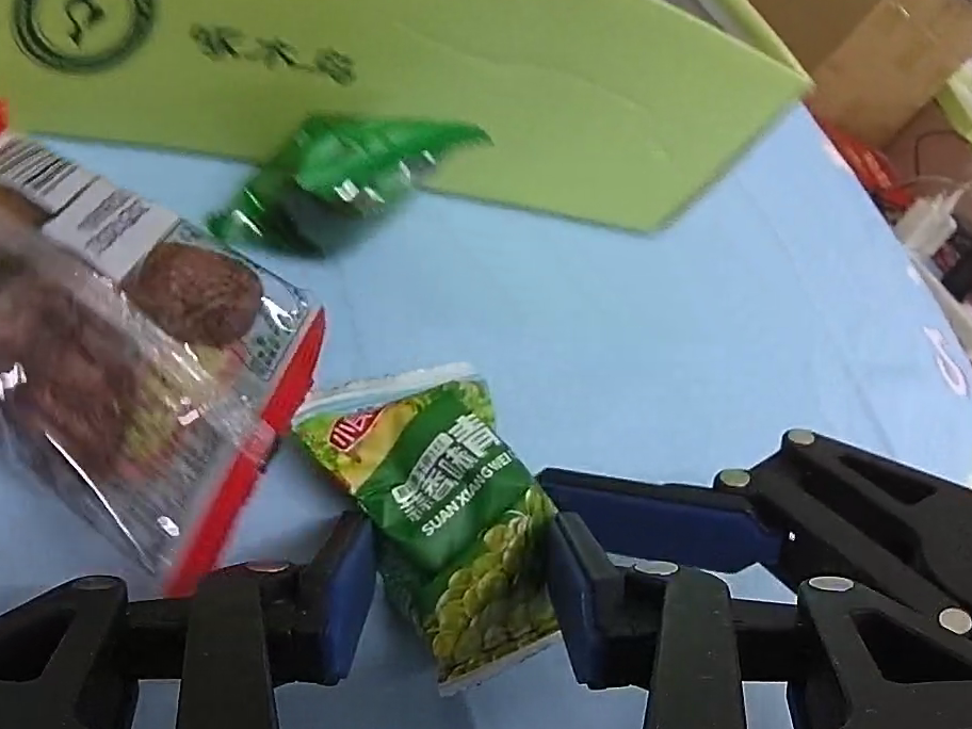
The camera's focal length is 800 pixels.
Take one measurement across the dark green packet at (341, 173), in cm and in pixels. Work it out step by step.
Real size ≈ 3.1 cm
Edge pixels: (304, 122), (376, 221)
Size in the image = √((376 - 304)² + (221 - 122)²) = 122 px
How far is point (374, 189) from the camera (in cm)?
18.9
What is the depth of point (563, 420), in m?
0.228
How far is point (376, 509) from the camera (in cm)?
14.1
